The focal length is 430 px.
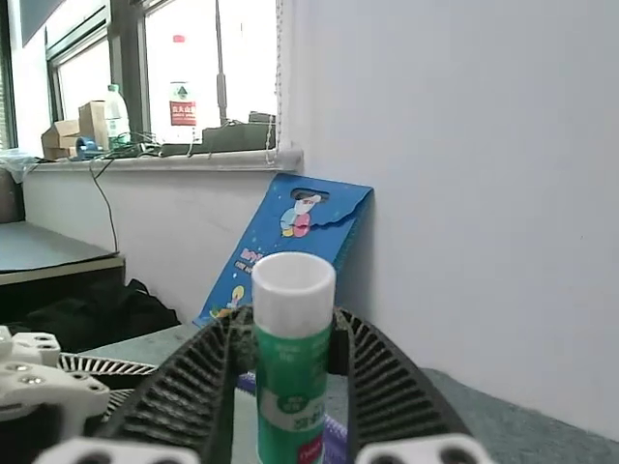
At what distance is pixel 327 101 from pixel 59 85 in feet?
6.374

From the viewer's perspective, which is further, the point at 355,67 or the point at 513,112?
the point at 355,67

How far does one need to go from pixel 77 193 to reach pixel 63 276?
0.435 metres

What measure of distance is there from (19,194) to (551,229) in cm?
237.8

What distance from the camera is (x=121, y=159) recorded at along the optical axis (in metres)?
1.150

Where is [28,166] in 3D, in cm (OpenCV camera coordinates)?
(-123.9, -28.2, 186.7)

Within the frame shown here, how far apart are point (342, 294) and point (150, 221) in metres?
0.683

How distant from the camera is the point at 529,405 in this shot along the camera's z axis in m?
0.458

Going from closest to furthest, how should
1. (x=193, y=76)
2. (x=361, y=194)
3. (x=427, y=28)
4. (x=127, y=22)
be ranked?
(x=427, y=28) < (x=361, y=194) < (x=193, y=76) < (x=127, y=22)

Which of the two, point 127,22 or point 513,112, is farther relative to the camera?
point 127,22

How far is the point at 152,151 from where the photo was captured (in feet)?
3.835

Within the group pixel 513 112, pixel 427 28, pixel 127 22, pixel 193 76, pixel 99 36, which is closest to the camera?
pixel 513 112

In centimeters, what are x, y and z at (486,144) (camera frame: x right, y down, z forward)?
(17.8, -9.4, 46.3)

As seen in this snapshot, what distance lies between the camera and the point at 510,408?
456mm

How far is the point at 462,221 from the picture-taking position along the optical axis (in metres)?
0.490

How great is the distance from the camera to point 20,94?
201.4 cm

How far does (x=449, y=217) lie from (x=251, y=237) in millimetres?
305

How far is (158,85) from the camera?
1.333 meters

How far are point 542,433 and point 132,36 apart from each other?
58.46 inches

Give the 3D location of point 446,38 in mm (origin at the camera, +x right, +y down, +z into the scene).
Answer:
(141, -215, 483)

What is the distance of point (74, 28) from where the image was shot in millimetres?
1706

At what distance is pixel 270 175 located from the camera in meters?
0.737

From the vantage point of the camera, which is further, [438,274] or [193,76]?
[193,76]
